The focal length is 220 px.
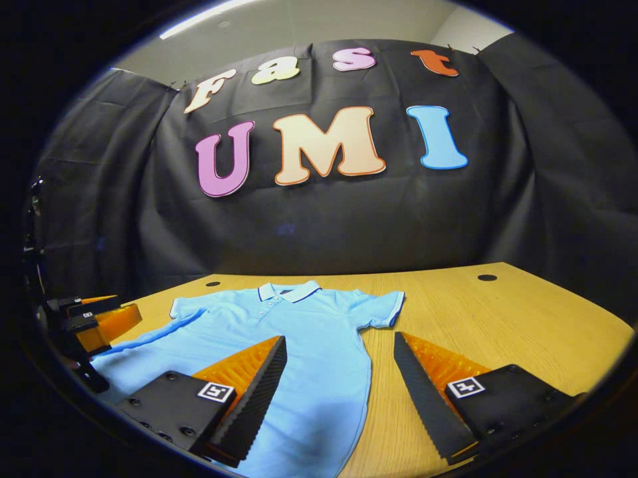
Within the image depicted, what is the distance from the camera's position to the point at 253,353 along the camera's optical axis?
11.4 centimetres

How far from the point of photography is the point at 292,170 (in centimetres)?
65.8

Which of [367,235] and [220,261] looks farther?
[220,261]

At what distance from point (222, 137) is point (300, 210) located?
0.47 meters

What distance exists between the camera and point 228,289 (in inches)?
22.85

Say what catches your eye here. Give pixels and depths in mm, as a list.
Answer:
- shirt (306, 331): 322 mm
- table (512, 325): 205 mm

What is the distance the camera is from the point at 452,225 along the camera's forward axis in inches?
22.78

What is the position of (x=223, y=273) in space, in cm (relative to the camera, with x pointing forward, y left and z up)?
(76.7, 37.6, -14.8)

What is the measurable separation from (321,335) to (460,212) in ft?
1.92

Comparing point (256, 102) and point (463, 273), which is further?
point (256, 102)

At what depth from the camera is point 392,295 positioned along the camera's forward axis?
39.9cm

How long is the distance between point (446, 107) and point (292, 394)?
37.22 inches

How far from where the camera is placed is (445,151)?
1.796ft

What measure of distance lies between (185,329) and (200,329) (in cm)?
3.6

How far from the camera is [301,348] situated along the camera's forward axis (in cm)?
27.8

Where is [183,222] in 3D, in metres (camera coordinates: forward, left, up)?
(0.751, 0.567, 0.082)

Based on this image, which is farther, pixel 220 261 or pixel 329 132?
pixel 220 261

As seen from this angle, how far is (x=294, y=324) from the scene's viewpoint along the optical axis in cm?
34.7
